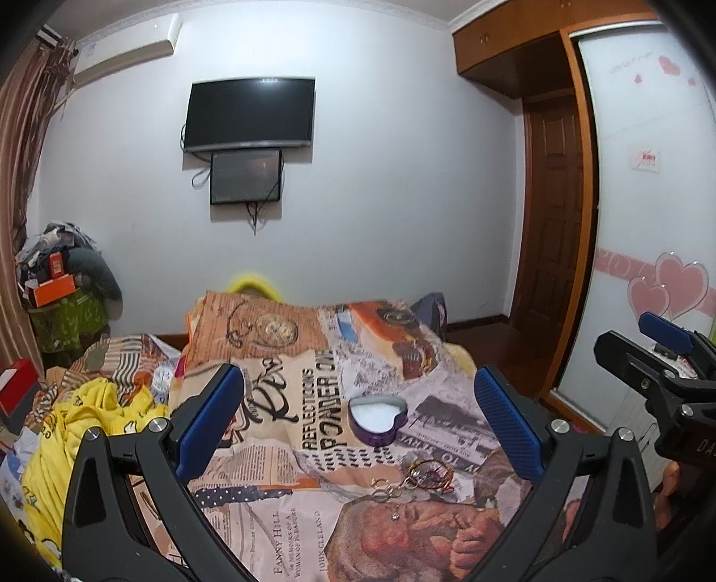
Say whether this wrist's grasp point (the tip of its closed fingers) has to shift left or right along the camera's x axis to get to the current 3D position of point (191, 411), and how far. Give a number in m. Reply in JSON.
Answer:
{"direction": "left", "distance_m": 0.055}

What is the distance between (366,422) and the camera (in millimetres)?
406

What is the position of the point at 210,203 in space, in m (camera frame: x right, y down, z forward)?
(-0.794, -0.455, 1.266)

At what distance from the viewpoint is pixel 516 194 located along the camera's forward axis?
1.96m

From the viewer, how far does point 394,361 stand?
25.32 inches

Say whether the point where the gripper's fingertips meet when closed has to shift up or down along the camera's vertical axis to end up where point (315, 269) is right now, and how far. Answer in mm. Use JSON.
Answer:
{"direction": "up", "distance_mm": 151}

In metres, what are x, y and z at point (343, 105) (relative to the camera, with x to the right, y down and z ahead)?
(-0.092, -1.095, 1.386)

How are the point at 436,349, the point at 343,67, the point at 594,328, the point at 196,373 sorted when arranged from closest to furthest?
the point at 196,373 < the point at 436,349 < the point at 594,328 < the point at 343,67

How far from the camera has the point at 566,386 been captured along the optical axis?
1.05 metres

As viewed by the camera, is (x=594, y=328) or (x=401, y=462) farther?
(x=594, y=328)

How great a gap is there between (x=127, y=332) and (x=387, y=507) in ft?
6.19

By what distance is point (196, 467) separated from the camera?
6.1cm

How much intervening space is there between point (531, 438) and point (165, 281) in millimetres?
1761

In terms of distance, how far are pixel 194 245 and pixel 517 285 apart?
2417 mm

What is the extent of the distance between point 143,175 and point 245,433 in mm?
1587

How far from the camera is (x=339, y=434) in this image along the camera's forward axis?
0.40 m

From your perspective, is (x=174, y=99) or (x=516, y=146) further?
(x=516, y=146)

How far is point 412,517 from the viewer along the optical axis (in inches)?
9.19

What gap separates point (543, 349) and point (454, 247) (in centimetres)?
109.4

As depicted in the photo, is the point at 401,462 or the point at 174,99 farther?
the point at 174,99

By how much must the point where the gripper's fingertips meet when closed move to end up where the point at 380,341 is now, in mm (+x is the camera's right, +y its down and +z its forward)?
(65, 127, 697)

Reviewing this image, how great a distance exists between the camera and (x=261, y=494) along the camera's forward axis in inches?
9.37

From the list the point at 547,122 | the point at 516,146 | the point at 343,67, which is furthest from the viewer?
the point at 516,146

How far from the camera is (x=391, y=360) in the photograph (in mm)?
652

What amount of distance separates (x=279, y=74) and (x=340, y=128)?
53.3 cm

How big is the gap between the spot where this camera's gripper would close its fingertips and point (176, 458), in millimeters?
93

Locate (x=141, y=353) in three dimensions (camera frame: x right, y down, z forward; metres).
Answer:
(-0.837, 0.248, 0.794)
